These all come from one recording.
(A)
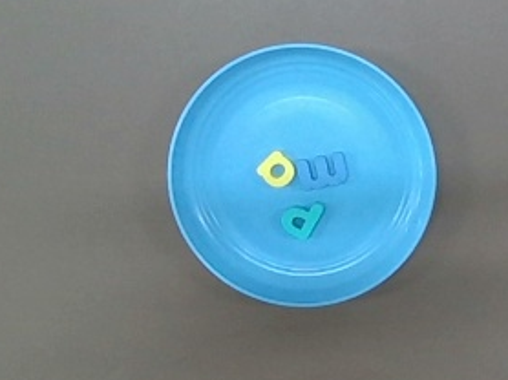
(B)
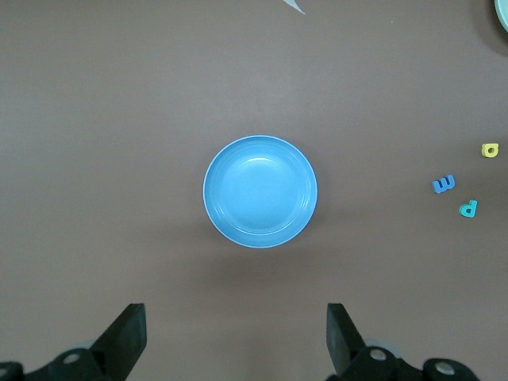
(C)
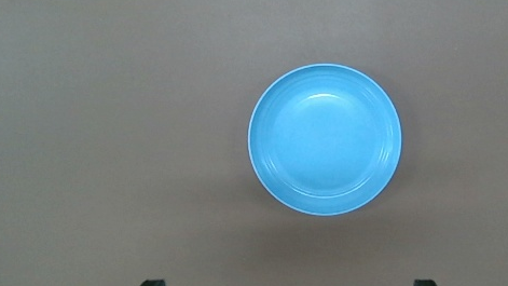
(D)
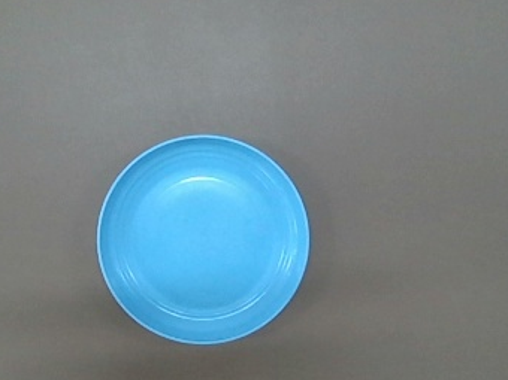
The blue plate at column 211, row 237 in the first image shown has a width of 198 mm.
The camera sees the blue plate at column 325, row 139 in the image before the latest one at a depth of 556 mm.
